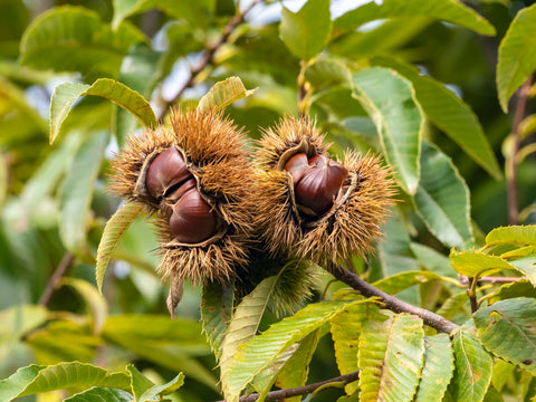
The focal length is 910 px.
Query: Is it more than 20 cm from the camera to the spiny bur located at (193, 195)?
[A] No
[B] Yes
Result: B
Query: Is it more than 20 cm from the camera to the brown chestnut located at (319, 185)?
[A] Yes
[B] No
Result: A
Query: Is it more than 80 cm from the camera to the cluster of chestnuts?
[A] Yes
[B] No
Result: B
